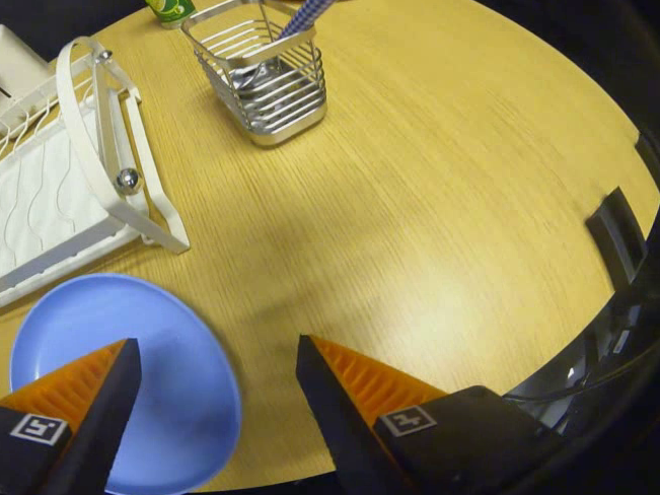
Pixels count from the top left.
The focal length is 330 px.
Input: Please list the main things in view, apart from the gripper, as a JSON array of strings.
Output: ["blue plate", "white dish rack", "metal basket", "utensil with a blue patterned handle", "green can-like object", "wooden table"]
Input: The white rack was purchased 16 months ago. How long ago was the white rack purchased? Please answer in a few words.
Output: 16 months ago
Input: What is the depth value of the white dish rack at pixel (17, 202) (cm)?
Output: about 23.3 cm
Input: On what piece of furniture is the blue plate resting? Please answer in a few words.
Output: On a wooden table
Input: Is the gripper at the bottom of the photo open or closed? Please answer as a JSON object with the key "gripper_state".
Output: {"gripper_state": "open"}
